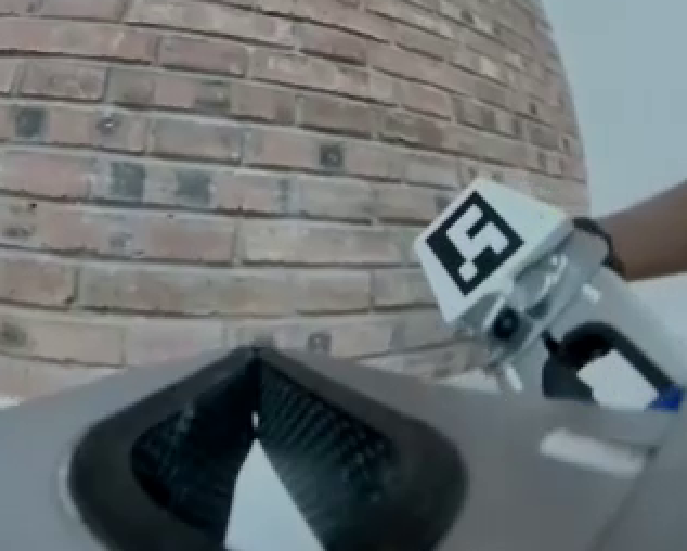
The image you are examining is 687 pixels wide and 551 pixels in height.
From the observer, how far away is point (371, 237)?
448 mm

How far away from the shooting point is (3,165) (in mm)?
208

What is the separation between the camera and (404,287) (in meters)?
0.482

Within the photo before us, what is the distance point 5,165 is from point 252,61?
12.93 inches

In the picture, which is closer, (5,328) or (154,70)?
(5,328)

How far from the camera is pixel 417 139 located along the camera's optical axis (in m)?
0.482

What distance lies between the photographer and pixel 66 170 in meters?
0.247

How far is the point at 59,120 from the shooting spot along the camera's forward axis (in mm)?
233

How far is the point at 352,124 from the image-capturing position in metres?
0.422

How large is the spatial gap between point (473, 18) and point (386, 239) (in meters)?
0.536

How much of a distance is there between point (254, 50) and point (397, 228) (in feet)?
1.020

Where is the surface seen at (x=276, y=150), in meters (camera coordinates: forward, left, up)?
(0.369, 0.076, 0.149)

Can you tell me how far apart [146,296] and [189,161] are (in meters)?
0.159

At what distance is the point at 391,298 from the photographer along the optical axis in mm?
471

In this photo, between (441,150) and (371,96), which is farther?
(441,150)

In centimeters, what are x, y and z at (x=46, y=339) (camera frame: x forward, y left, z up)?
(25.7, 29.8, -8.8)

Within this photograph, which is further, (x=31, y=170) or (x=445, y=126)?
(x=445, y=126)

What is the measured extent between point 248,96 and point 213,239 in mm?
183

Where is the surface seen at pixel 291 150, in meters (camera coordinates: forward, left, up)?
(0.379, 0.059, 0.152)

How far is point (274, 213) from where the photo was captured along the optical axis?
0.374m

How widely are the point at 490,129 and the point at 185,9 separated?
556mm
